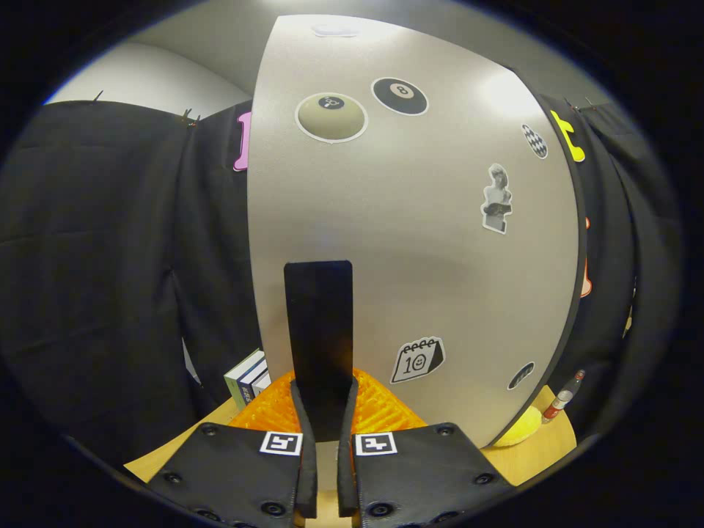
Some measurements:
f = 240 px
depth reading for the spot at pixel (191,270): 0.757 m
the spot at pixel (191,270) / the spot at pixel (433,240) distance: 0.887 m
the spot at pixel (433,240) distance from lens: 0.164 m
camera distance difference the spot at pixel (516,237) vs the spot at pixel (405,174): 0.029 m
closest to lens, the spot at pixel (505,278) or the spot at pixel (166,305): The spot at pixel (505,278)
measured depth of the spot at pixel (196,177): 0.739 m
